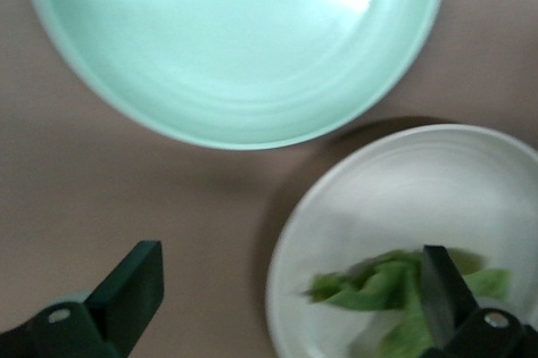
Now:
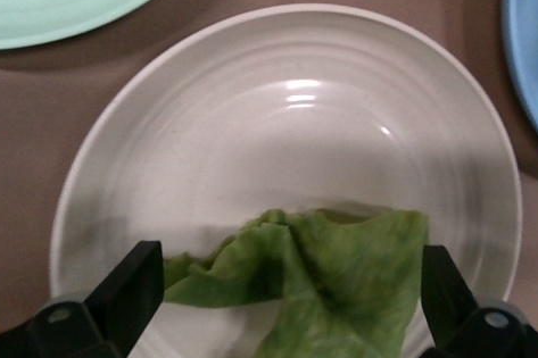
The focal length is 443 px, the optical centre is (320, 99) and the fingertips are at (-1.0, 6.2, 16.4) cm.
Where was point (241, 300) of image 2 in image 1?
[373, 308]
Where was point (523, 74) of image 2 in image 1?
out of view
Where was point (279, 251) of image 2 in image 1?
[405, 283]
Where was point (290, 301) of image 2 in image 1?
[409, 317]
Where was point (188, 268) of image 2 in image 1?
[341, 285]
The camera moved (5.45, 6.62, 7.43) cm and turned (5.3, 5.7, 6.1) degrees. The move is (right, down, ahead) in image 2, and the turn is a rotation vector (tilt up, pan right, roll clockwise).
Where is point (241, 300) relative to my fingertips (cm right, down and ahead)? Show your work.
In image 1: (373, 308)
Lens distortion: small
Corrected for the turn = (373, 308) rotated by (-5.3, -5.7, -6.1) degrees = (355, 353)
Parallax in x = 355 - 241 = 114 px
Pixels from centre = 355 - 320 = 35 px
Depth = (focal length * move right - pixels from centre * move ahead) / parallax = (443 * 5.45 - 35 * 7.43) / 114 = (2414.35 - 260.05) / 114 = 2154.3 / 114 = 18.9 cm
Right of the camera = (x - centre x) * depth / focal length = (241 - 320) * 18.9 / 443 = -3.4 cm
Down from the camera = (y - centre y) * depth / focal length = (300 - 99) * 18.9 / 443 = 8.6 cm
From the fingertips = (right, down, depth) - fingertips = (-3.4, 8.6, 18.9) - (-1.0, 6.2, 16.4) = (-2.4, 2.4, 2.5) cm
Would closing now pinch that exact spot? no
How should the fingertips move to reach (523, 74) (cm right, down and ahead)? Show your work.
In image 1: out of view, so can't triangulate
Depth ~ 20.3 cm
Right of the camera = (x - centre x) * depth / focal length = (523 - 320) * 20.3 / 443 = 9.3 cm
Down from the camera = (y - centre y) * depth / focal length = (74 - 99) * 20.3 / 443 = -1.1 cm
From the fingertips = (right, down, depth) - fingertips = (9.3, -1.1, 20.3) - (-1.0, 6.2, 16.4) = (10.3, -7.3, 3.9) cm
Would closing now pinch that exact spot? no
